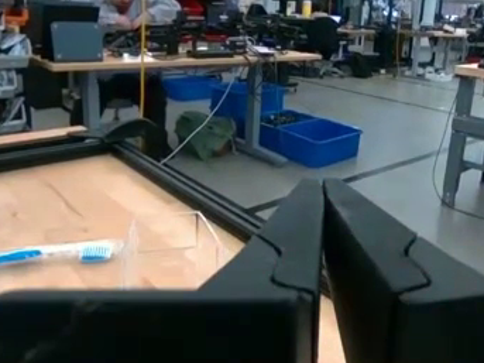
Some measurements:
Up-down offset from the TCP line to the toothbrush at (93, 252), per the wrist camera, in m? Return JSON. Positive means up. Answer: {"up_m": -0.219}
How much left-right adjustment before the fingers are lined up with the toothbrush at (93, 252), in m? Return JSON. Positive means right. Answer: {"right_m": -0.186}
Question for the scene: gripper goes 0.56 m ahead in its facing direction — is the toothbrush at (93, 252) still beyond it? Return JSON. Answer: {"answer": false}
